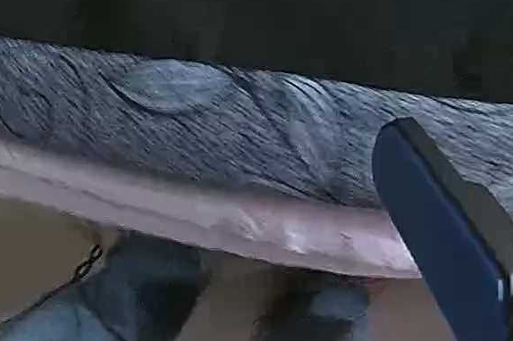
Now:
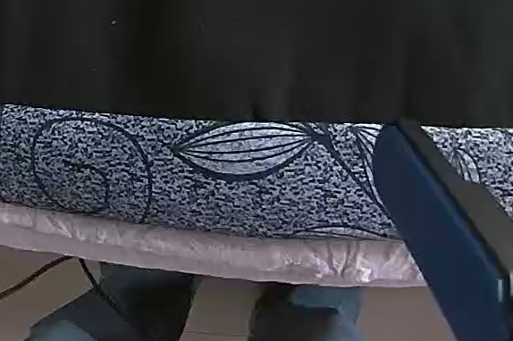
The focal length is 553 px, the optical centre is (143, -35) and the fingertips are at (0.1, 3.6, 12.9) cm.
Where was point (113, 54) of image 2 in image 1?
out of view
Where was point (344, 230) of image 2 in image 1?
[265, 182]
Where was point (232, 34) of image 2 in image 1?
out of view
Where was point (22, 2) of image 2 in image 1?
out of view
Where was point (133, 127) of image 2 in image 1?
[78, 59]
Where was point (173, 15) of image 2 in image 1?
out of view
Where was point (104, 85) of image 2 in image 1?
[58, 20]
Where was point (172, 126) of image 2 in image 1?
[112, 61]
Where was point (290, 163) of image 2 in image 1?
[215, 106]
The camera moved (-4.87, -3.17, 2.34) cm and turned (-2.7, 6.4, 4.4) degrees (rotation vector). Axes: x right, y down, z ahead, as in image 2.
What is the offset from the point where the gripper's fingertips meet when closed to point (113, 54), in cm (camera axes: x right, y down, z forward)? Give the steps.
Same point in image 1: out of view, so can't triangulate
Estimated depth: about 22.2 cm
Right of the camera = (x - centre x) * depth / focal length = (113 - 143) * 22.2 / 553 = -1.2 cm
Down from the camera = (y - centre y) * depth / focal length = (54 - (-35)) * 22.2 / 553 = 3.6 cm
Offset = (right, down, depth) - fingertips = (-1.2, 3.6, 22.2) - (0.1, 3.6, 12.9) = (-1.3, 0.0, 9.3) cm
Between the fingers? no
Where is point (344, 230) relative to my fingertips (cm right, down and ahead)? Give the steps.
Same point in image 1: (265, 182)
Lens distortion: too large to triangulate
Estimated depth: about 18.6 cm
Right of the camera: about 7.8 cm
Down from the camera: about 10.3 cm
Offset = (right, down, depth) - fingertips = (7.8, 10.3, 18.6) - (0.1, 3.6, 12.9) = (7.7, 6.7, 5.7) cm
Between the fingers? no
